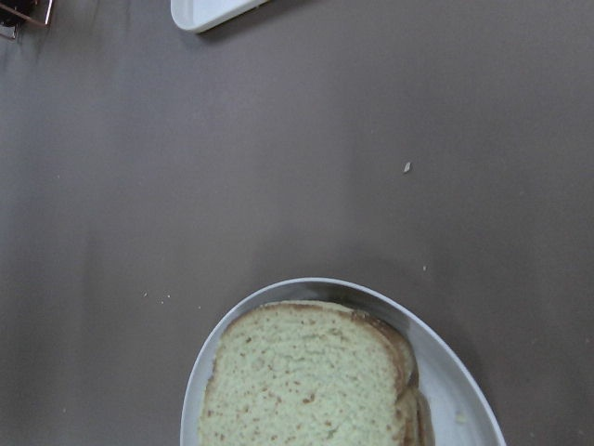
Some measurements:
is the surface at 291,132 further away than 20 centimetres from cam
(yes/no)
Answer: yes
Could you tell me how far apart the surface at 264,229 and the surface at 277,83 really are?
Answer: Around 10.8 centimetres.
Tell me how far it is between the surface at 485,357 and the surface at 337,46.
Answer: About 21.2 centimetres, straight-line.
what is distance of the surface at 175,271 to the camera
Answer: Its depth is about 34.8 centimetres.
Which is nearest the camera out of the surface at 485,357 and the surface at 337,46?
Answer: The closer one is the surface at 485,357.
